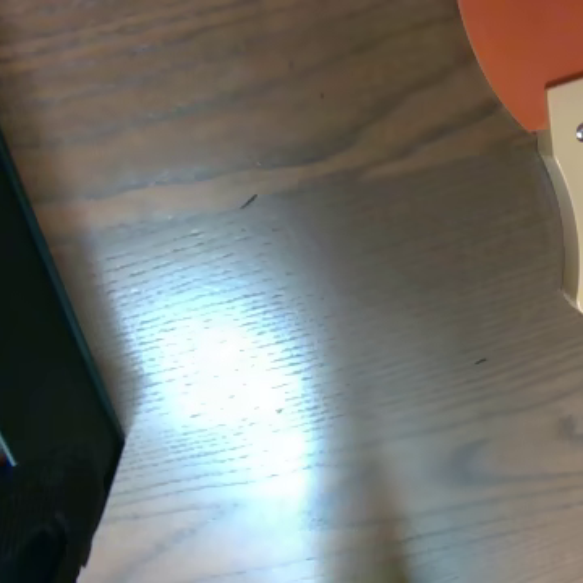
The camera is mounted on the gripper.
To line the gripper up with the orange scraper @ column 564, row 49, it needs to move 0.095 m right.
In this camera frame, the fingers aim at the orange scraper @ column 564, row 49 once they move up.
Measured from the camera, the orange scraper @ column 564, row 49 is 0.229 m away.
